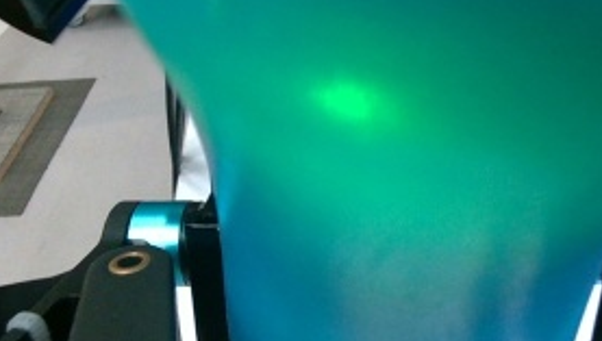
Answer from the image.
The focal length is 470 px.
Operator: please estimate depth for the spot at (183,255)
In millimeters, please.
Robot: 86 millimeters.
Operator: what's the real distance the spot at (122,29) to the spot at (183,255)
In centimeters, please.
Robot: 196.6 centimeters.
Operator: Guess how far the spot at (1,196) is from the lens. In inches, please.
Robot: 48.8 inches.
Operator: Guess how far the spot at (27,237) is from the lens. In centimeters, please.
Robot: 113.9 centimeters.
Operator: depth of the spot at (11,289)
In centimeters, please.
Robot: 35.9 centimeters.
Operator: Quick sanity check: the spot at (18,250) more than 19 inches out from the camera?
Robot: Yes.
